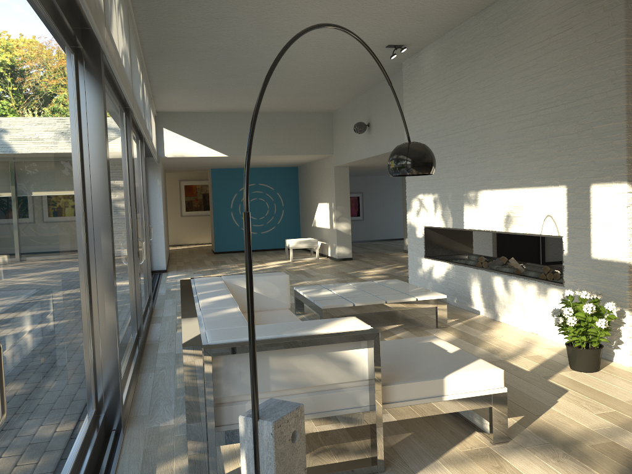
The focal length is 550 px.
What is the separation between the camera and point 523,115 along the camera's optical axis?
190 inches

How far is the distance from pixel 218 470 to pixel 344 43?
5.05 m

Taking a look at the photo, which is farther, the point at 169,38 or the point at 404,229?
the point at 404,229

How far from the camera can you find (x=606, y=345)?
401 cm

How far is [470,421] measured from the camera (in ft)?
9.54

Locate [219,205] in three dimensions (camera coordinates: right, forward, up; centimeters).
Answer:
(-249, 1409, 62)

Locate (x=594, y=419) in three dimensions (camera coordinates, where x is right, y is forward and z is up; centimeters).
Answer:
(151, 296, -103)

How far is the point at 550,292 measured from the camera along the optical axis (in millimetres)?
4584

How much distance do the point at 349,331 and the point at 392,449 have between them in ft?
2.31

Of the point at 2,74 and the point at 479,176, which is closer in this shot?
the point at 2,74

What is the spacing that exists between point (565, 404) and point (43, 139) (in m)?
3.05

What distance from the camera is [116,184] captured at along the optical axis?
3803 mm

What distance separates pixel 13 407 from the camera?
5.21 ft

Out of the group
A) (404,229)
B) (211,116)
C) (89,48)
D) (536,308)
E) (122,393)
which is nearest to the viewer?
(89,48)

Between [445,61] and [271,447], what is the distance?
207 inches

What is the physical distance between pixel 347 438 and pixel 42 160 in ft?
6.42

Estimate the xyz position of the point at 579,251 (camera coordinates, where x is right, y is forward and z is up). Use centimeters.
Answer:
(203, 423, -17)

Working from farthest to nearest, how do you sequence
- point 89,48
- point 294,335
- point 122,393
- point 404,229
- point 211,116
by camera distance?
1. point 404,229
2. point 211,116
3. point 122,393
4. point 89,48
5. point 294,335

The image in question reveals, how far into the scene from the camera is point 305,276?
9137mm

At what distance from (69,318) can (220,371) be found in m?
0.72

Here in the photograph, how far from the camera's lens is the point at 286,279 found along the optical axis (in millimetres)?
4448

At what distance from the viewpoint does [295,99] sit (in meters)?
9.58

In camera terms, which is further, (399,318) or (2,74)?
(399,318)
